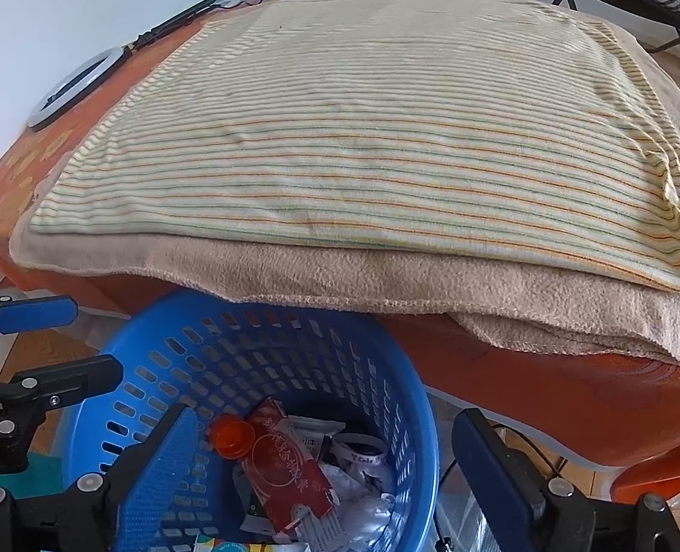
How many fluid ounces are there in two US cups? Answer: 16 fluid ounces
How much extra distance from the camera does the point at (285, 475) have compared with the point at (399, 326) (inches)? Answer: 4.5
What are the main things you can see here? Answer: Striped cloth, tan towel, blue basket with trash, ring-shaped object, gripper parts
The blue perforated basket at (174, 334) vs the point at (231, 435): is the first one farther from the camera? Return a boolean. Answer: False
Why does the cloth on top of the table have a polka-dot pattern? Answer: It doesn't have polka dots; the cloth is striped.
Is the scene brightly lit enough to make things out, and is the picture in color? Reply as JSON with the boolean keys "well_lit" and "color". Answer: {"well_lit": true, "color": true}
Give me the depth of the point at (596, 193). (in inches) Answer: 6.6
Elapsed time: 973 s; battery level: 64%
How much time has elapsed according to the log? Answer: The elapsed time is 973 s.
